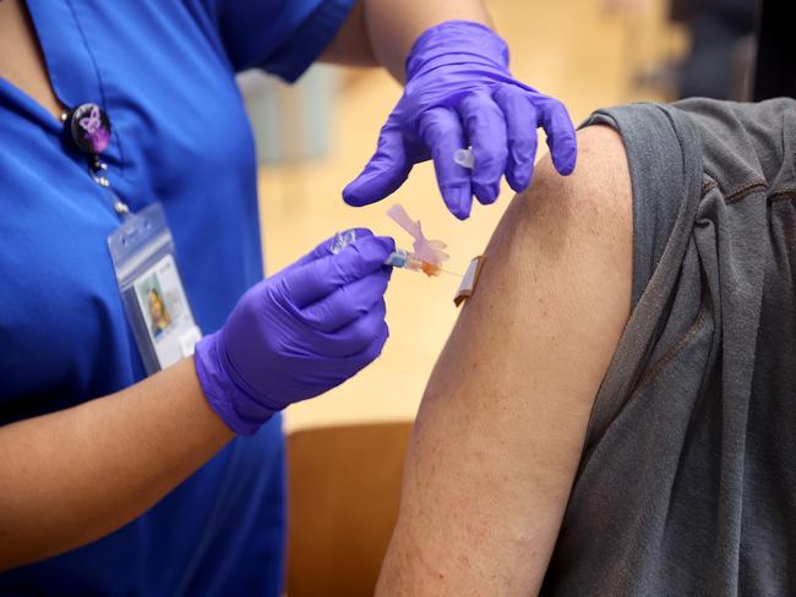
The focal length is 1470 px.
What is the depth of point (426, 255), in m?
0.967
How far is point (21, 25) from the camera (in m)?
1.028
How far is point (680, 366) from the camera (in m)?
0.881
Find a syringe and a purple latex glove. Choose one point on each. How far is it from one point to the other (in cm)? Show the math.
Syringe: at (414, 263), depth ≈ 97.0 cm
Purple latex glove: at (463, 119), depth ≈ 96.1 cm
Difference across the image ≈ 9.9 cm
Depth difference = 97.0 − 96.1 = 0.9 cm
Total distance = √(difference across the image² + depth difference²) = √(9.9² + 0.9²) = 9.9 cm
